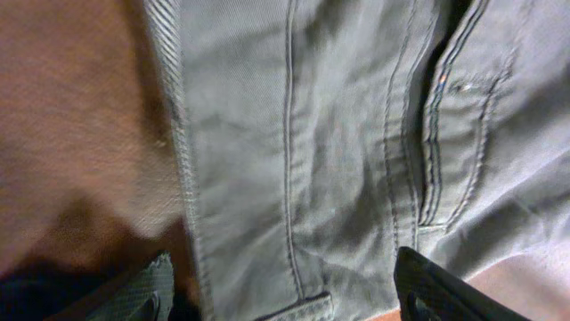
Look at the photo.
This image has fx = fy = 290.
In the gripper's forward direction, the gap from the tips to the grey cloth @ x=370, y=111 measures 0.06 m.
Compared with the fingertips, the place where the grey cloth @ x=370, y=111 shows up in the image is higher.
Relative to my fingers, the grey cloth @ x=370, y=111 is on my right.
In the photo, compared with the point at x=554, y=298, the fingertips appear higher.
